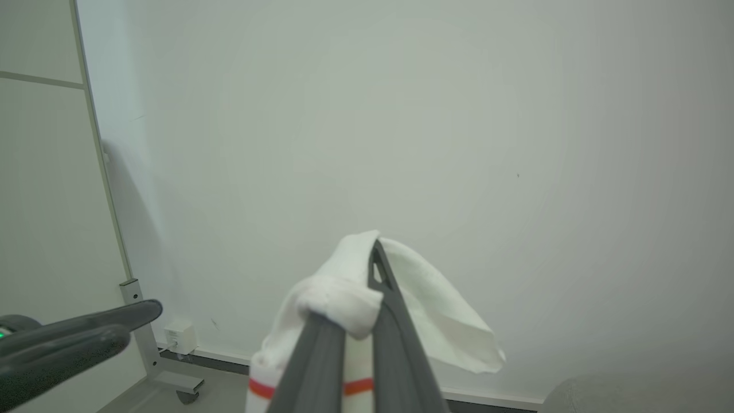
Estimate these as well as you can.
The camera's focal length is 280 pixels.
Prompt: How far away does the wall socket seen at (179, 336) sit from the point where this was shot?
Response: It's 0.917m away.

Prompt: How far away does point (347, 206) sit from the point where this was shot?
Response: It's 0.674m away.

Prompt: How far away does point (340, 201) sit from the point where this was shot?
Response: It's 0.675m away.

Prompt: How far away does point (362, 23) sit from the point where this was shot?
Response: It's 0.562m away.

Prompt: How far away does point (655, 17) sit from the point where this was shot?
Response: It's 0.420m away.

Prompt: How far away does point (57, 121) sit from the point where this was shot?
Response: It's 0.627m away.

